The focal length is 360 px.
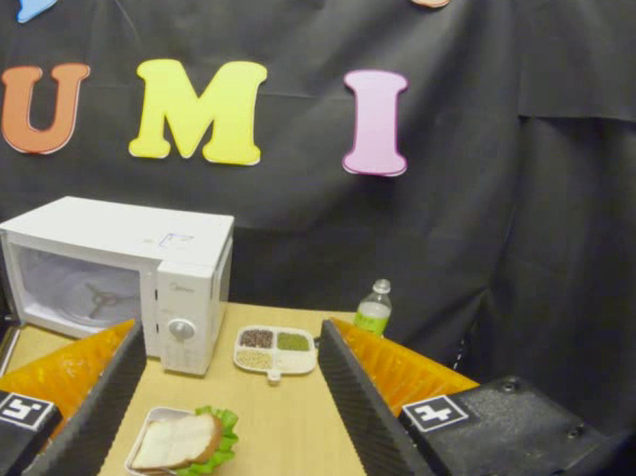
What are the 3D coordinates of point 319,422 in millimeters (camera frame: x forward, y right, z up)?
(487, 24, -336)

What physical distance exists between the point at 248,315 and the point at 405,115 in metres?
0.687

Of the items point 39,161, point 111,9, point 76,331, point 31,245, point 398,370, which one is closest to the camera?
point 398,370

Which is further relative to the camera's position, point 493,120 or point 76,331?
point 493,120

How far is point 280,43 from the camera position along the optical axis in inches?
30.31

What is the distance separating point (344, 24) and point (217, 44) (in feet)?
1.152

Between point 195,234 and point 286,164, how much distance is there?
37.2 cm

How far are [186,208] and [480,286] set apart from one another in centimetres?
92.5

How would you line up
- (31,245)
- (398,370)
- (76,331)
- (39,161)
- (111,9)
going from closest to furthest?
(398,370) < (31,245) < (76,331) < (111,9) < (39,161)

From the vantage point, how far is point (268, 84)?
0.801 meters

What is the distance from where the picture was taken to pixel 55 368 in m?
0.084

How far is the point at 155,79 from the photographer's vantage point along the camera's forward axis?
743mm

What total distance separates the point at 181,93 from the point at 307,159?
1.260 feet

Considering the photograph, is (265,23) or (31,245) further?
(265,23)

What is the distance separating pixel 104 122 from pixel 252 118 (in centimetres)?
40.5

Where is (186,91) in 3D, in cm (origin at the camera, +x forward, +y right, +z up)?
(77.1, -32.4, 42.9)

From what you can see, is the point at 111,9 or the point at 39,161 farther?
the point at 39,161

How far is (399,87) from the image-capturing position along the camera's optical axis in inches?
32.48

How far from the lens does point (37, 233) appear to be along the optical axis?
1.419 feet

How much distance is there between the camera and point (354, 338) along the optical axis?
141 mm

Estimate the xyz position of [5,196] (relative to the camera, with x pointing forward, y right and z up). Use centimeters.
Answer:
(72.8, -92.9, 11.1)

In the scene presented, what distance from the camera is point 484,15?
0.759 meters

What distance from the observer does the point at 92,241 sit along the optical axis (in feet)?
1.501
